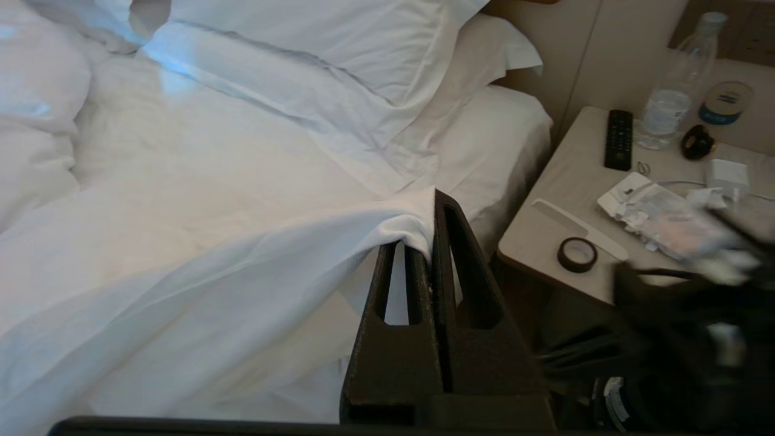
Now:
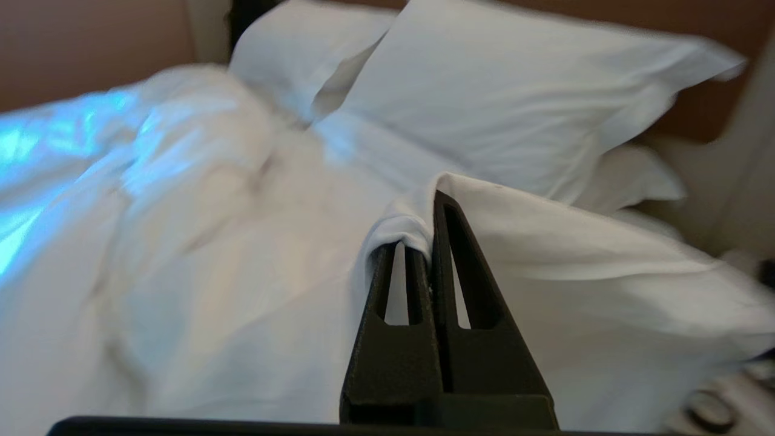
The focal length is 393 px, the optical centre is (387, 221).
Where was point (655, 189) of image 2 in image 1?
[516, 58]
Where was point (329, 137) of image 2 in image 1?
[165, 60]
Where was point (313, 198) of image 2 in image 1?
[160, 138]
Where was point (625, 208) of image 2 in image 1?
[492, 84]
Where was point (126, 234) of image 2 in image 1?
out of view
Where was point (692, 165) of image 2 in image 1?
[547, 27]
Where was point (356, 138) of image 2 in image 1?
[195, 55]
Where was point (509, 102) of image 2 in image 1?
out of view
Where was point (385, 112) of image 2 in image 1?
[220, 17]
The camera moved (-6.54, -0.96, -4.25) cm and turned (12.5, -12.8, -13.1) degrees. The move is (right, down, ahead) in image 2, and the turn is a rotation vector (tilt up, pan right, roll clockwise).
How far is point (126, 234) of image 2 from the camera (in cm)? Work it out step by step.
In image 1: out of view, so can't triangulate
Depth ≈ 63.0 cm
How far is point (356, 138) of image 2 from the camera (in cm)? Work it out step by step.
In image 1: (195, 55)
Lens distortion: small
Without the rotation = (195, 55) rotated by (-12.5, 12.8, 13.1) degrees = (330, 132)
Parallax in x = 330 − 356 = -26 px
Pixels from centre = 330 − 387 = -57 px
Depth = (focal length × move right − pixels from centre × move ahead) ÷ parallax = (393 × (-6.54) − (-57) × (-4.25)) ÷ (-26) = (-2570.22 − 242.25) ÷ (-26) = -2812.47 ÷ (-26) = 108.2 cm
